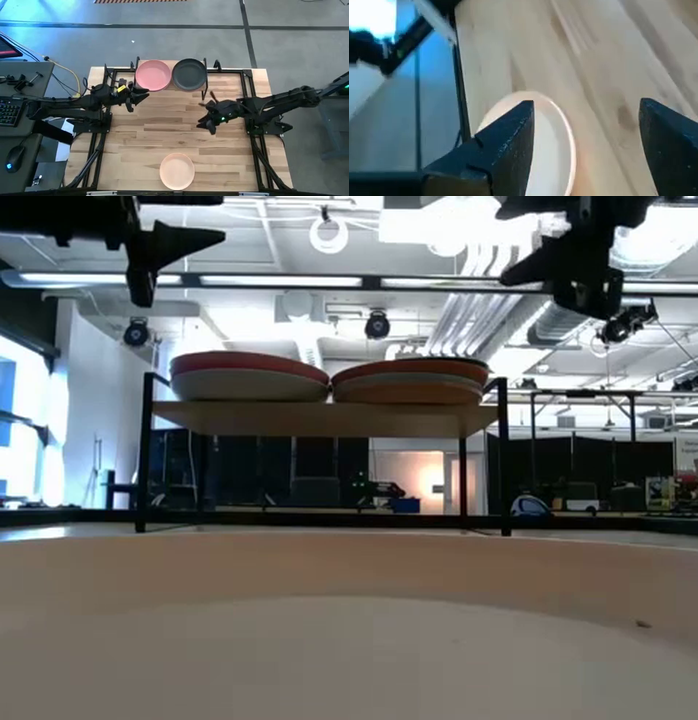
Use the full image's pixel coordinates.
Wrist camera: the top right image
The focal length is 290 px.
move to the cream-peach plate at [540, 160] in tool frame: 3.6cm to the left, 18.8cm down, 20.3cm forward
